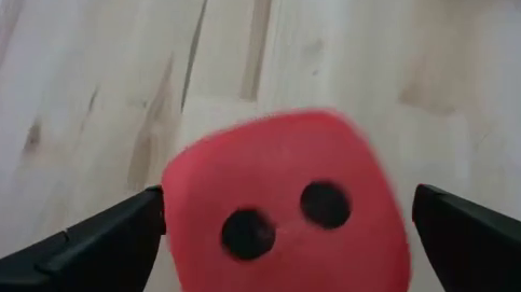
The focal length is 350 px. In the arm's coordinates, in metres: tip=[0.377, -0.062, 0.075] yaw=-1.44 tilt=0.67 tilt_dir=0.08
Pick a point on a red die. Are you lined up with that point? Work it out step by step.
Red die: at (287, 233)
Going straight down, the gripper lands at: (292, 199)
Error right in the image ≈ -0.002 m
Error up in the image ≈ -0.010 m
Image right, in the arm's axes = (cos(yaw), sin(yaw)) = (cos(-1.44), sin(-1.44)) = (0.130, -0.991)
Image up, in the arm's axes = (-sin(yaw), cos(yaw)) = (0.991, 0.130)
Move = error right * image right + error up * image up = -0.002 * (0.130, -0.991) + (-0.010) * (0.991, 0.130) = (-0.010, 0.001) m
Target = tip + move = (0.377, -0.062) + (-0.010, 0.001) = (0.367, -0.061) m
Length of the move = sqrt((-0.010)^2 + 0.001^2) = 0.010 m
Lined up (within 0.02 m)? 0.010 < 0.02, so yes
